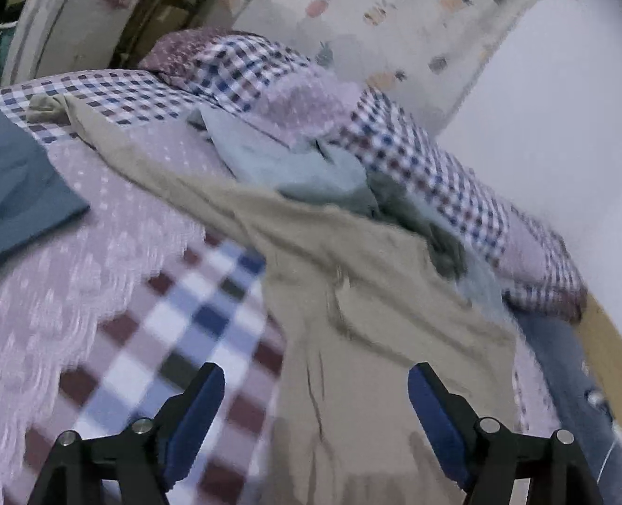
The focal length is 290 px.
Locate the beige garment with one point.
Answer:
(357, 341)

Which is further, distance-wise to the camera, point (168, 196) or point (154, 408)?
point (168, 196)

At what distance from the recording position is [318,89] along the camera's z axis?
2.202 ft

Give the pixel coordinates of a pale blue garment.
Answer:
(292, 167)

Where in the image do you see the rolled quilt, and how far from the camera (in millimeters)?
[413,154], 744 millimeters

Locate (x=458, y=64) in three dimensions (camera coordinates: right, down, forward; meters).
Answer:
(0.618, -0.840, 0.933)

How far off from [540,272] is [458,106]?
760 mm

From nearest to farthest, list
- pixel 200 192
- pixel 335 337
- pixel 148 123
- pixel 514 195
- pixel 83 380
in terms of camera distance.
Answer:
1. pixel 83 380
2. pixel 335 337
3. pixel 200 192
4. pixel 148 123
5. pixel 514 195

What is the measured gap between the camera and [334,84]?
707mm

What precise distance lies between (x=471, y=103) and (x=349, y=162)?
2.678 feet

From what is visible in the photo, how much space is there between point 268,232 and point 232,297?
0.11 metres

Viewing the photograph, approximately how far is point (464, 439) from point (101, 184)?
32.8 centimetres

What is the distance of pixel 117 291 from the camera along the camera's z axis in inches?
6.27

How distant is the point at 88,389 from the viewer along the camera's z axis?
109 mm

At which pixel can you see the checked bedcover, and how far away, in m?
(188, 322), 0.177 m

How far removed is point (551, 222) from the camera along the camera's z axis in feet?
3.71

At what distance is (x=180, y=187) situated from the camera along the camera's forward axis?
28.9 centimetres

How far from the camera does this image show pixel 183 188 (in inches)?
11.39

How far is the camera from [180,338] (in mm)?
166

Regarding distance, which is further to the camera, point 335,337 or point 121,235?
point 335,337

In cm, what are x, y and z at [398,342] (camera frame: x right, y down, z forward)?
(10.1, 10.0, 30.6)
